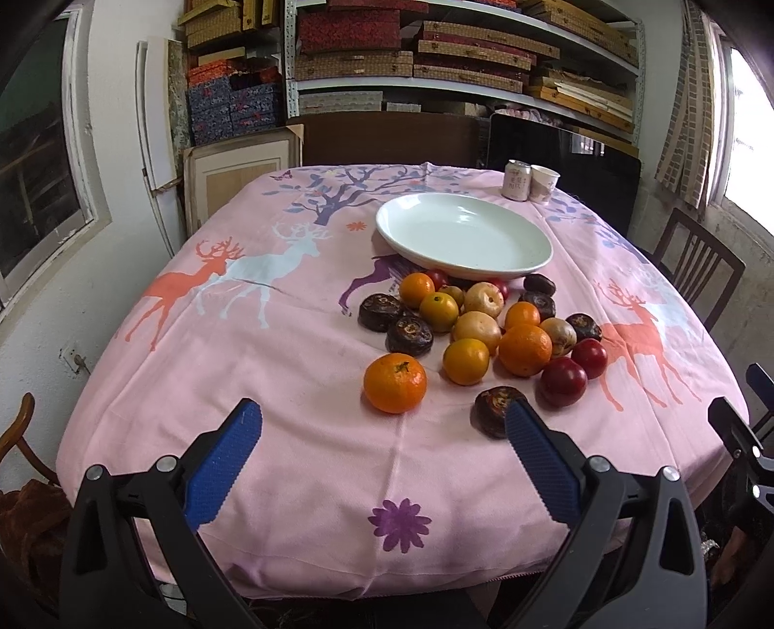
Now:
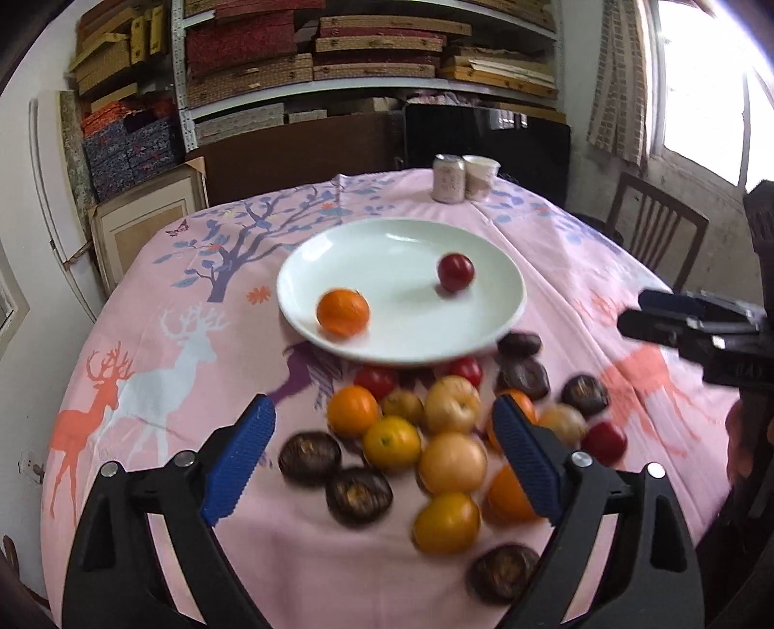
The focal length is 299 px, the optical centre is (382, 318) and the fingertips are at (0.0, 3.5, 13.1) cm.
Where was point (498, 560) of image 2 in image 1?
[498, 392]
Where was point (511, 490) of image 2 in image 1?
[514, 349]
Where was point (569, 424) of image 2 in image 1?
[562, 329]
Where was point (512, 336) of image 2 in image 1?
[535, 276]
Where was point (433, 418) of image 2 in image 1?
[469, 302]
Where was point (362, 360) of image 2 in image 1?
[428, 262]
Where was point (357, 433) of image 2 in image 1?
[417, 301]
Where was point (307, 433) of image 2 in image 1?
[384, 294]
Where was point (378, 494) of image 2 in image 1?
[424, 333]
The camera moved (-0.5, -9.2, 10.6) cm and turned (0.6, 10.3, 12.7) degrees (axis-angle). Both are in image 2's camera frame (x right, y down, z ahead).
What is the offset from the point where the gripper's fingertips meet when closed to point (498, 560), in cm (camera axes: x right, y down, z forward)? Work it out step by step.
Same point in image 1: (498, 392)
Lens distortion: too large to triangulate
Depth by eye: about 11.3 cm
Right of the camera: about 6.3 cm
Down from the camera: about 13.2 cm
Offset = (right, down, depth) - fingertips = (6.3, 13.2, 11.3) - (0.0, 3.5, 13.1) = (6.3, 9.7, -1.8) cm
Between the fingers? no
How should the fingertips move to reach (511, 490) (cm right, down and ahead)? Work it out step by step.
Same point in image 1: (514, 349)
Lens distortion: too large to triangulate
Depth by eye: about 13.6 cm
Right of the camera: about 7.3 cm
Down from the camera: about 9.7 cm
Offset = (right, down, depth) - fingertips = (7.3, 9.7, 13.6) - (0.0, 3.5, 13.1) = (7.3, 6.2, 0.5) cm
Between the fingers? no
